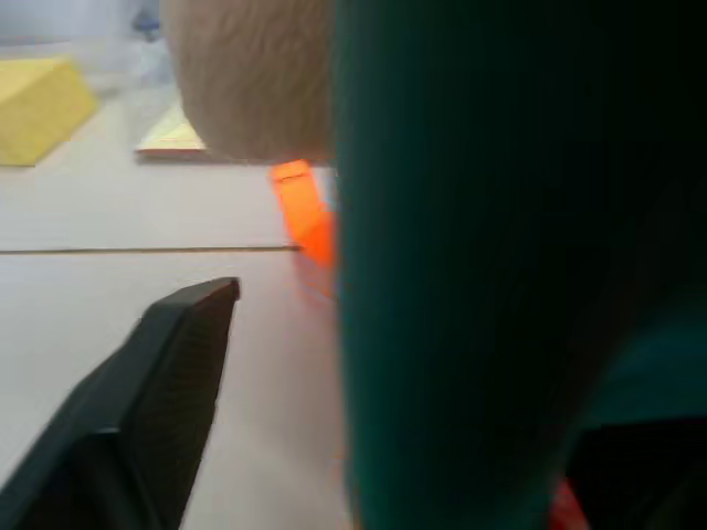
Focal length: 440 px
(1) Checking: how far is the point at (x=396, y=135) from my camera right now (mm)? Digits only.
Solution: 39
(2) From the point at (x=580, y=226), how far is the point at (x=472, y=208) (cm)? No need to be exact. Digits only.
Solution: 1
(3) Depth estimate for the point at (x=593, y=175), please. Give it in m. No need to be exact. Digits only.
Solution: 0.04
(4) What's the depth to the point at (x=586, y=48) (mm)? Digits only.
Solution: 36
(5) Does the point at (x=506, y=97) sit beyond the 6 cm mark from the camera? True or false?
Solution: False
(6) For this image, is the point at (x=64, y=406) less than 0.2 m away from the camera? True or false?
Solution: True
